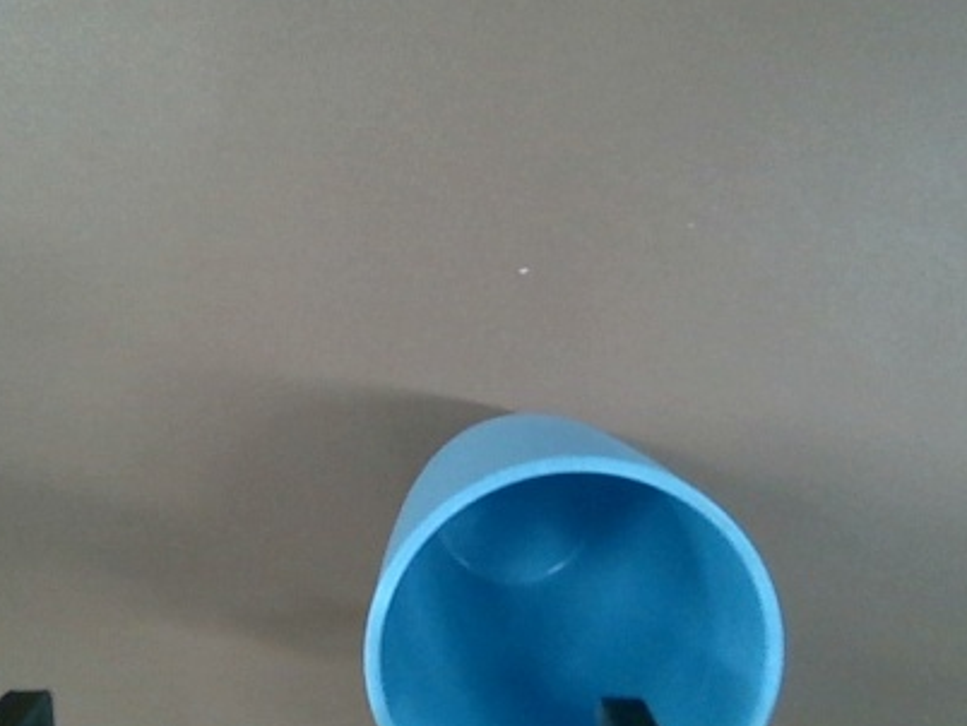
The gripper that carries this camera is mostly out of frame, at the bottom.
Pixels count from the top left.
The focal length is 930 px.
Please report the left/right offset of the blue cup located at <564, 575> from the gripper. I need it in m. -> 0.061 m to the right.
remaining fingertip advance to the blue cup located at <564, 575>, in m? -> 0.109 m.
